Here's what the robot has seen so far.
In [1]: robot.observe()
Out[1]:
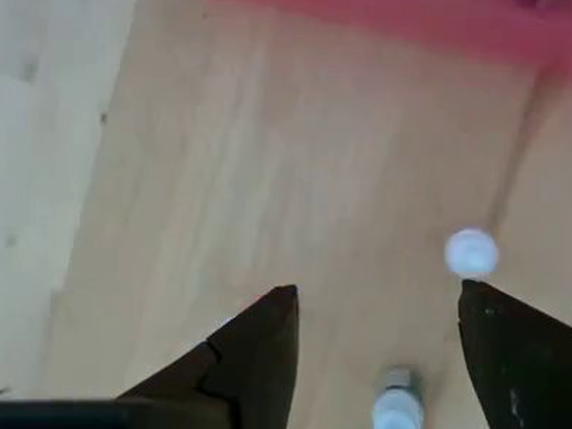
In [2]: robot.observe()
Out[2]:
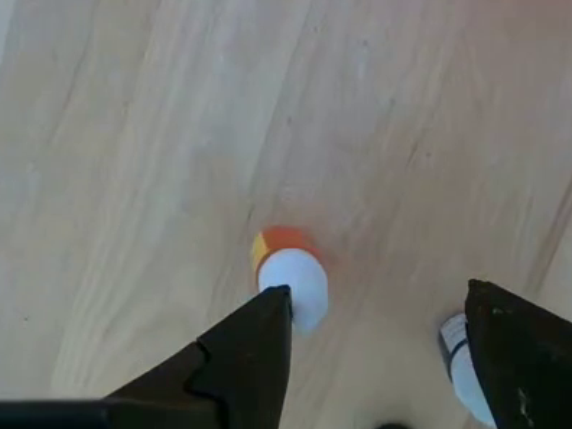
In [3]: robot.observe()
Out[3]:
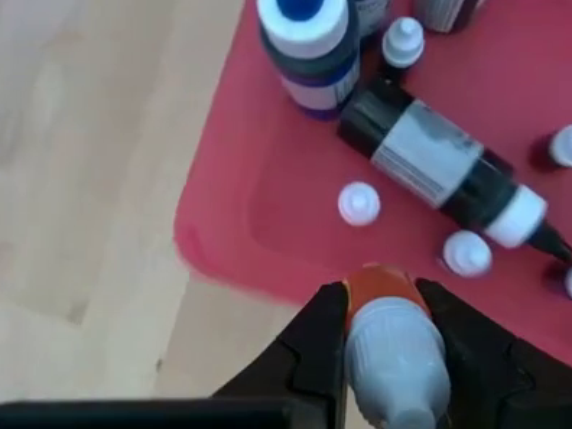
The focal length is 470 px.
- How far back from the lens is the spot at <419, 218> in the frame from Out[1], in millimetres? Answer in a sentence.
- I'd estimate 197 millimetres.
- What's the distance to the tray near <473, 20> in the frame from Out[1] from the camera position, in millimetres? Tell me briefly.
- Roughly 186 millimetres.
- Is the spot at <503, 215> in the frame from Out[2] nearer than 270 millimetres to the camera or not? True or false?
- True
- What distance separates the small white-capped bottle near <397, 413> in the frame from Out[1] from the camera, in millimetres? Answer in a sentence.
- Its depth is about 179 millimetres.
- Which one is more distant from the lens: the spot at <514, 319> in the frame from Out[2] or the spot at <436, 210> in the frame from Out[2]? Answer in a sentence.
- The spot at <436, 210> in the frame from Out[2] is further.
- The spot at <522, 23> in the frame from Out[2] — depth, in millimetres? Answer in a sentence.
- The spot at <522, 23> in the frame from Out[2] sits about 136 millimetres away.
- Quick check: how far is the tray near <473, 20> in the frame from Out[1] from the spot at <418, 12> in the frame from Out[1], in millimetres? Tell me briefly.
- Straight line: 23 millimetres.
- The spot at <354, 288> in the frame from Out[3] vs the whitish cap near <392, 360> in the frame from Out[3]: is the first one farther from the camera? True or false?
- True
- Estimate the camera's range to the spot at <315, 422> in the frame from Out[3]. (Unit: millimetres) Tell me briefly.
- Maybe 49 millimetres.
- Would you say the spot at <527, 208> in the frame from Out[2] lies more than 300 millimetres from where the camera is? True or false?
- False
